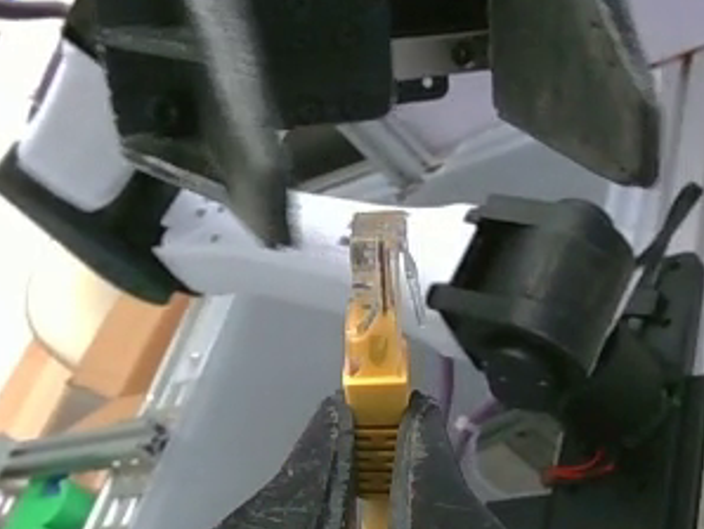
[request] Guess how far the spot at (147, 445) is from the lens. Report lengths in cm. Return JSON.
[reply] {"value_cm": 81.5}
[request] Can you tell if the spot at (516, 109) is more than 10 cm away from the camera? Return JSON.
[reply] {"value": true}
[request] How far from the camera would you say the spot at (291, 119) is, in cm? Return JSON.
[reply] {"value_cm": 20.5}
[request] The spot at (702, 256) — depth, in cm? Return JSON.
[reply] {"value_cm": 53.4}
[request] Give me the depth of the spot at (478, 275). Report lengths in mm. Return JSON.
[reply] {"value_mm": 422}
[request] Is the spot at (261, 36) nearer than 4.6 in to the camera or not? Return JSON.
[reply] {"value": false}
